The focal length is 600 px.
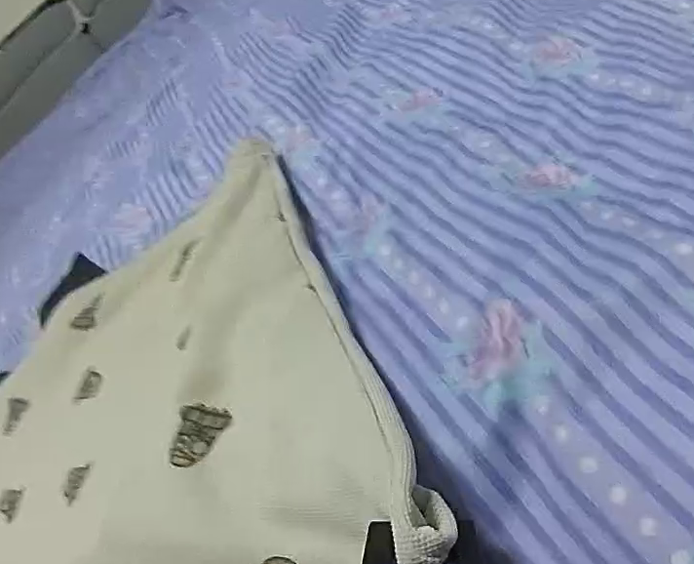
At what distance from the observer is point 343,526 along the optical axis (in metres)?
0.122

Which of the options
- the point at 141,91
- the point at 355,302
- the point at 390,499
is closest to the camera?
the point at 390,499

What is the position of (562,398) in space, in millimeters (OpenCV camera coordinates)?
(44, 23, 116)

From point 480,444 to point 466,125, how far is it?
0.403 ft

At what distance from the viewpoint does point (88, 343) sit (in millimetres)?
250

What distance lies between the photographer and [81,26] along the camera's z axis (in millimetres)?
1548

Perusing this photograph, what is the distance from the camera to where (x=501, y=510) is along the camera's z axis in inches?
4.29

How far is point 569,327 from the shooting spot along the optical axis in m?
0.126

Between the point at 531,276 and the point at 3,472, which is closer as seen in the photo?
the point at 531,276

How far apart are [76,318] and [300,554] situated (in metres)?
0.193

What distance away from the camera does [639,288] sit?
121mm

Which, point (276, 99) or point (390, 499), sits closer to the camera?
point (390, 499)

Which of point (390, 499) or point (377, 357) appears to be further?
point (377, 357)

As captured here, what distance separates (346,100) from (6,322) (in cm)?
30.7

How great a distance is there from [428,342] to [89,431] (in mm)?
134

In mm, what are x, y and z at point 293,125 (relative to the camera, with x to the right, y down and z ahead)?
(-27, -76, 285)

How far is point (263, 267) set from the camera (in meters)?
0.202

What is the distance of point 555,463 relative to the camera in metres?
0.108

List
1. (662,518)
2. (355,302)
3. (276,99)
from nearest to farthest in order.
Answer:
(662,518) → (355,302) → (276,99)

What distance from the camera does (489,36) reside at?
0.238m

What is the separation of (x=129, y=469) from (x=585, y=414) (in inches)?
5.33

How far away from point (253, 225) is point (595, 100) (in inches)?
5.08

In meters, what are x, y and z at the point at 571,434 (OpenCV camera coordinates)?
(0.044, 0.030, 0.110)
